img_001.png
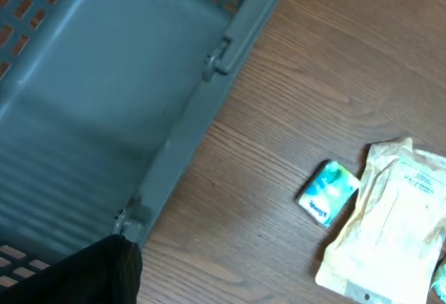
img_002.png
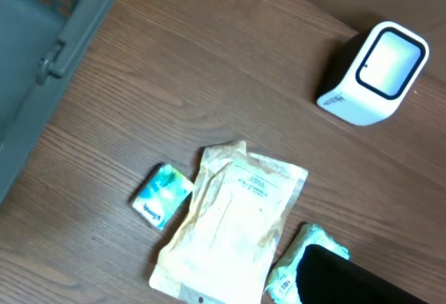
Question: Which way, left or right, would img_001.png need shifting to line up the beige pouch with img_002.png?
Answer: left

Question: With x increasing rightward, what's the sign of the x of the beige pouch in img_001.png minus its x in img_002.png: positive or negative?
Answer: positive

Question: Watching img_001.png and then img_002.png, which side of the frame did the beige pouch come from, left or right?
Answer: right

